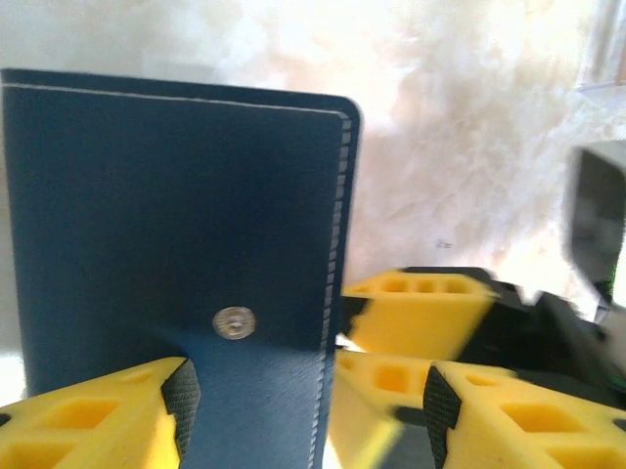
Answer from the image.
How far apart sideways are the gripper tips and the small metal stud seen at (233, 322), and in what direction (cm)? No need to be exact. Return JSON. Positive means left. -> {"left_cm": 2}
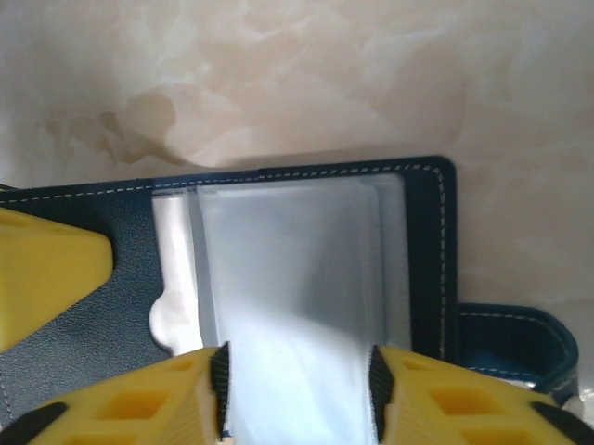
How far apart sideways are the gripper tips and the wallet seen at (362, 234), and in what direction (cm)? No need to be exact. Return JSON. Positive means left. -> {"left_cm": -2}
